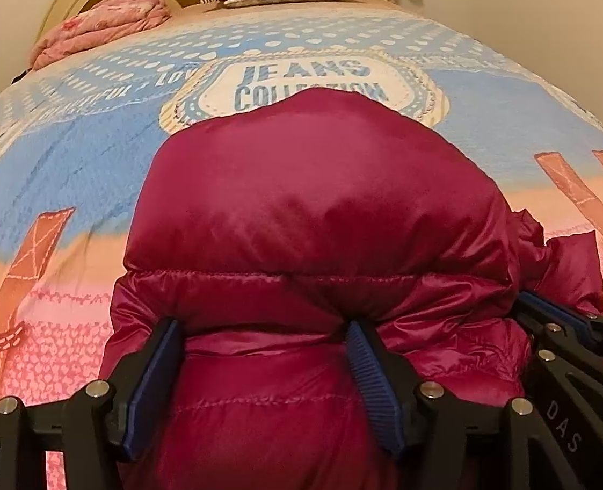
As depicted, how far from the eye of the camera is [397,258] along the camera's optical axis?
0.365 ft

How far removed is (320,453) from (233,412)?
30 mm

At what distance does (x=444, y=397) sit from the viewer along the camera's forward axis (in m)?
0.07

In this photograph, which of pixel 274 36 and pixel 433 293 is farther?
pixel 274 36

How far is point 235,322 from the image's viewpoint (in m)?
0.12

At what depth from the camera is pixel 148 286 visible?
0.11 meters

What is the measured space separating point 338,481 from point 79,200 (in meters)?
0.28

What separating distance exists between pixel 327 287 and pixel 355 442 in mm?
52

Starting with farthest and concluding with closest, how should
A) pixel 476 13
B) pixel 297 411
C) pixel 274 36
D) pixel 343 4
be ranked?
pixel 476 13 > pixel 343 4 > pixel 274 36 > pixel 297 411

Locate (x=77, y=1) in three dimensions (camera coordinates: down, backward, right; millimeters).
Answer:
(-1228, -1062, -1072)

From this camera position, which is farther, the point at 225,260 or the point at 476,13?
the point at 476,13

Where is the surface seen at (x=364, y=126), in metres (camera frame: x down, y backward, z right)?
(-0.044, -0.120, 0.025)

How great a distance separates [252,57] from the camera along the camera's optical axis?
0.49m

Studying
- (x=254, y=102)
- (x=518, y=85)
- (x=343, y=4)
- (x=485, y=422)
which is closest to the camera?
(x=485, y=422)

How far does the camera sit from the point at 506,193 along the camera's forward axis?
0.23 metres

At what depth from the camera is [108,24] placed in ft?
2.94

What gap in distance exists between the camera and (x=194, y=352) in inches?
4.47

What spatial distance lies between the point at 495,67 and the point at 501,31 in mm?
1464

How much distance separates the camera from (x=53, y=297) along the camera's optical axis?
17.2cm

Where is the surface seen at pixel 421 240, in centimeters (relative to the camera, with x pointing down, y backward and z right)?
(-0.1, -11.0, 4.1)

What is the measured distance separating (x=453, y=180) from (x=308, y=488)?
11.5 centimetres

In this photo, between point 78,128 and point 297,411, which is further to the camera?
point 78,128

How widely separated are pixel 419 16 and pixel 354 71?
0.83 metres
